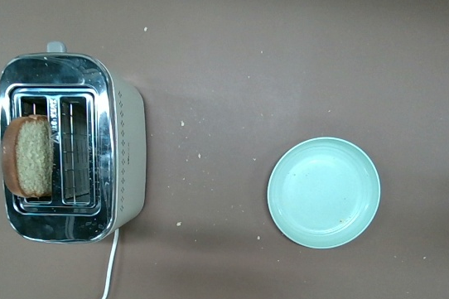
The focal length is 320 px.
Depth-wise, which is further back, the blue plate or the slice?
The blue plate lies farther out.
Give me the width of the blue plate, please.
roughly 7.8 inches
Distance of the toaster from the lens?
About 15.9 inches from the camera.
I'm curious how long the slice is.
3.8 inches, roughly.
Let's figure out how wide the slice is.
Around 2.3 inches, I'd say.
